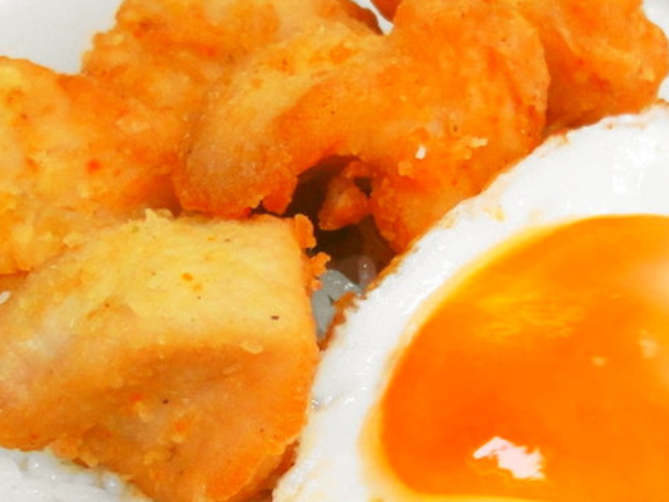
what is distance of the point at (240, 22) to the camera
approx. 0.264 m

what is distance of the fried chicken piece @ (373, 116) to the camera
approx. 0.244 m

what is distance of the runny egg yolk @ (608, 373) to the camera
approx. 0.227 m

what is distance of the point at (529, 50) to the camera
approx. 0.253 m

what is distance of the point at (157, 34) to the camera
approx. 0.266 m

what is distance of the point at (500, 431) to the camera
approx. 0.225 m

